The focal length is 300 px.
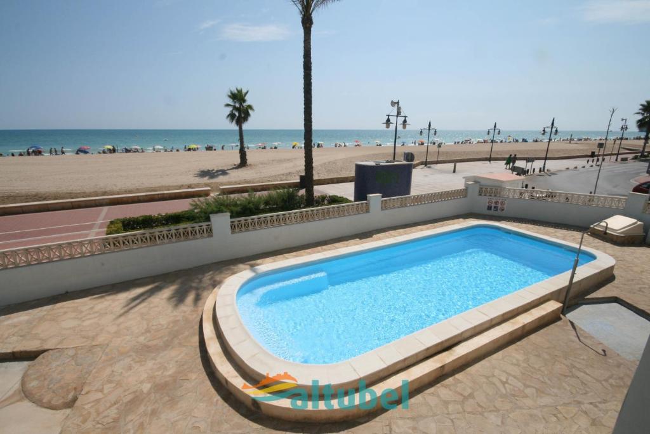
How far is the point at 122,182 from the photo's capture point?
29109 mm

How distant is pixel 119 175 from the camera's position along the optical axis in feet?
108

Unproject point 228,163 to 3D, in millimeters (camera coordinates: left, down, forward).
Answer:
(13605, -7494, 42000)

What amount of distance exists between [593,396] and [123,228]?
17.8m

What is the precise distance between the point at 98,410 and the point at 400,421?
606 cm

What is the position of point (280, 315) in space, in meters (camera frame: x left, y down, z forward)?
(1.47, 3.22, 9.79)

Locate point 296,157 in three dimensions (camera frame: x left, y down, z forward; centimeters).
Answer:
(464, -959, 4803)

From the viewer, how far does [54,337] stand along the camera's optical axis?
8172 mm

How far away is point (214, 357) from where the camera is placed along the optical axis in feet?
23.3

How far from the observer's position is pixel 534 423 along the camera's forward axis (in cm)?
579

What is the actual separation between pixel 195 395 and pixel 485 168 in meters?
42.1

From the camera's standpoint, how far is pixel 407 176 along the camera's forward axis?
18.8m

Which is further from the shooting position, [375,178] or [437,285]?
[375,178]

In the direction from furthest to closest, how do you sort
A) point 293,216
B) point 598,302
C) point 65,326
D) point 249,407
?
point 293,216
point 598,302
point 65,326
point 249,407

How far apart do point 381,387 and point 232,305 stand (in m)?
4.82

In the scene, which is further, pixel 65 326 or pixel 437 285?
pixel 437 285

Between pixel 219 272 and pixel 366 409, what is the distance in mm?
7779

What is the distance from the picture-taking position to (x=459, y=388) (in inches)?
261

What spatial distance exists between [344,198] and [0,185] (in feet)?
103

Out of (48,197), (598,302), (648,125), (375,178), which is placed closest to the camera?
(598,302)

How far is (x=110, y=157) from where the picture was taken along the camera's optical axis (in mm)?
48000

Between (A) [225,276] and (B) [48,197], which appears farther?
(B) [48,197]

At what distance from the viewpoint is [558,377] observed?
22.7 feet
